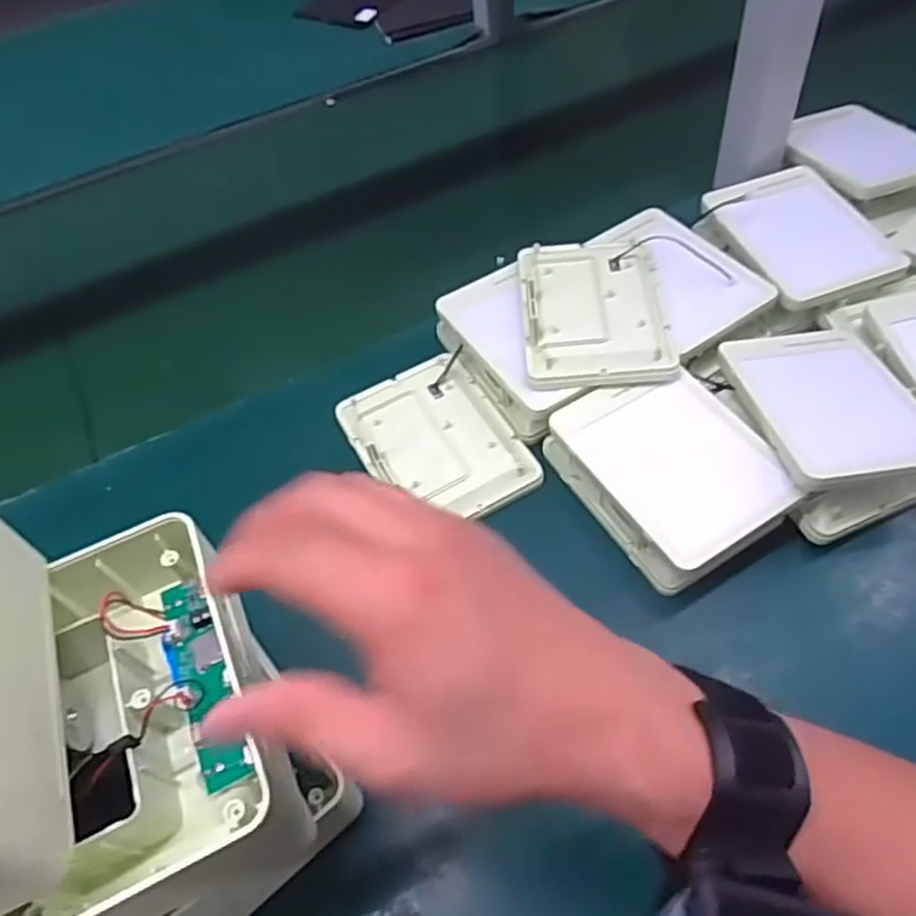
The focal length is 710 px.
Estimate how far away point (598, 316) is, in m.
0.489
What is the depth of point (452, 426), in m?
0.487
